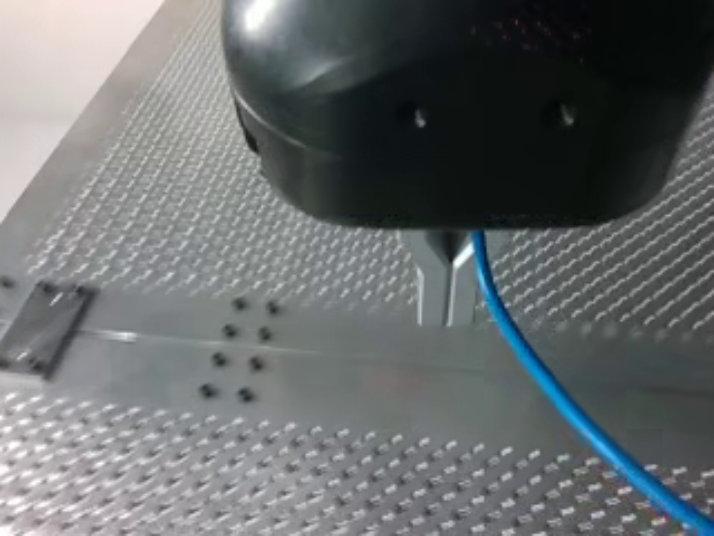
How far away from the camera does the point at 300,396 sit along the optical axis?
52.3cm

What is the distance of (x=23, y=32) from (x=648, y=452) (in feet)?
6.08

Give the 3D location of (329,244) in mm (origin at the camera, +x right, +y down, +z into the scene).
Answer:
(-26, -22, 640)

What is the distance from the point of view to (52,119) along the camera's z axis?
2010mm

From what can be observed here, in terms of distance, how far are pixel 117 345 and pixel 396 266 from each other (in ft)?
0.81

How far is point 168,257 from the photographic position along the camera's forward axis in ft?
2.09

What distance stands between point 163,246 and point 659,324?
44.7 centimetres

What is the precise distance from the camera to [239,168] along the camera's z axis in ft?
2.38

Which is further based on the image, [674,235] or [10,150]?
[10,150]

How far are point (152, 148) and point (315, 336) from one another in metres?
0.33

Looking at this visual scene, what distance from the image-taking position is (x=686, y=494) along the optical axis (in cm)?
45.1

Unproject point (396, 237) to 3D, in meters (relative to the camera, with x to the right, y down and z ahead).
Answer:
(0.037, -0.029, 0.643)

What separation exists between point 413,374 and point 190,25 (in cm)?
64.6

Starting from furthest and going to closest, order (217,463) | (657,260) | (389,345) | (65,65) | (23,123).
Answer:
(23,123) → (65,65) → (657,260) → (389,345) → (217,463)

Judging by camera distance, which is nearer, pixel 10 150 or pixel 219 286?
pixel 219 286

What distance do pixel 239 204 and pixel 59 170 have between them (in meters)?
0.20

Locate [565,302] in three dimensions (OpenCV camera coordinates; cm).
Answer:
(18.0, 3.0, 57.7)

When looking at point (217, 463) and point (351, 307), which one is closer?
point (217, 463)

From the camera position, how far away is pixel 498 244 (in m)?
0.63

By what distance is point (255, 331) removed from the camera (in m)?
0.57

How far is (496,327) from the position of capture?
56.0 centimetres

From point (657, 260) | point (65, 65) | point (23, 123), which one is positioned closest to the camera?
point (657, 260)

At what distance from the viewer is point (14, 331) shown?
0.57m
